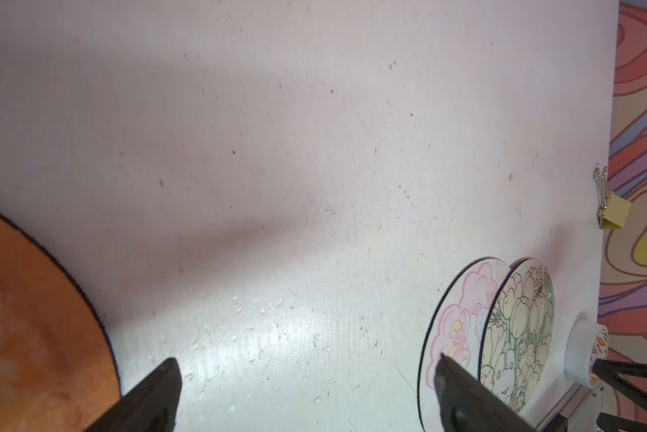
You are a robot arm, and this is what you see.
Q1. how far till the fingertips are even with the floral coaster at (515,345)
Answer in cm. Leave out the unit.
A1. 14.5

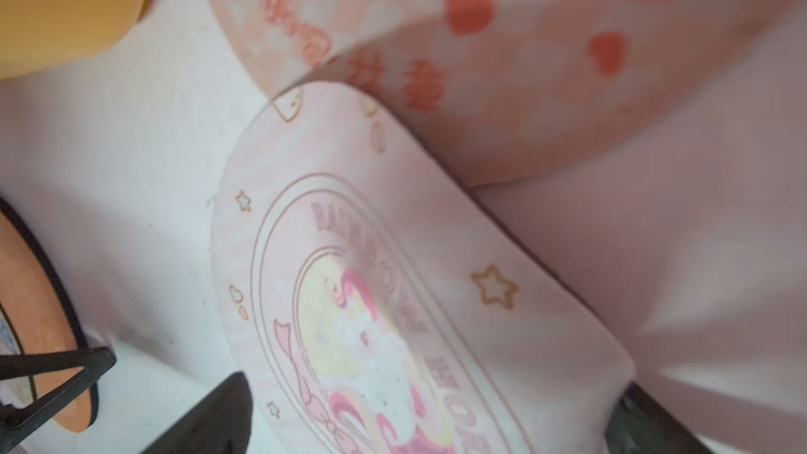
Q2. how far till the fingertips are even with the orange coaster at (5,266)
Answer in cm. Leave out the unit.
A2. 17.4

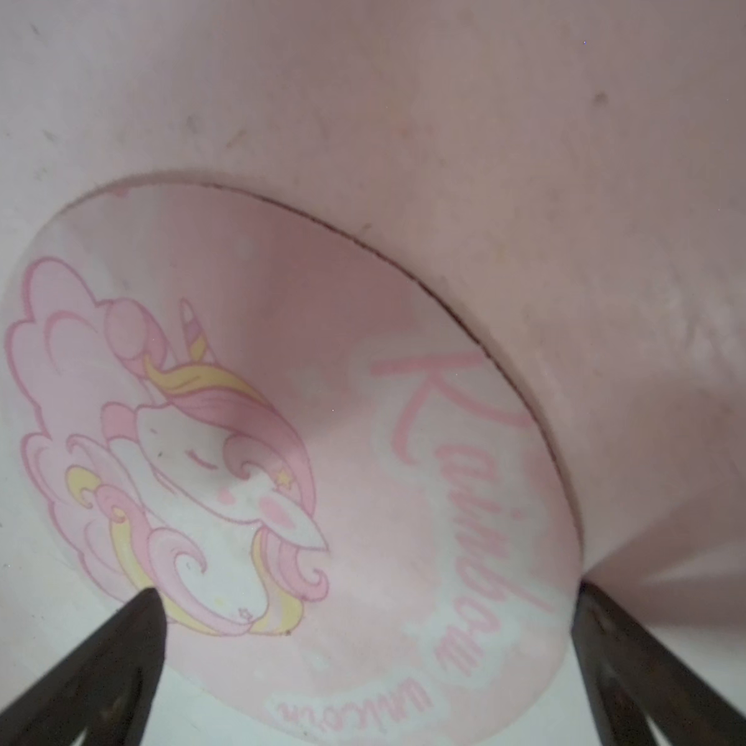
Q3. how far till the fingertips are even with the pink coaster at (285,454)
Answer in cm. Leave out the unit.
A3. 2.2

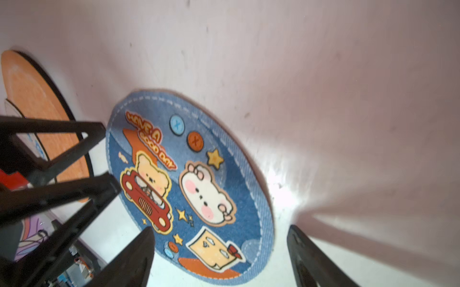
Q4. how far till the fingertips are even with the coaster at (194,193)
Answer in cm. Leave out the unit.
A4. 4.1

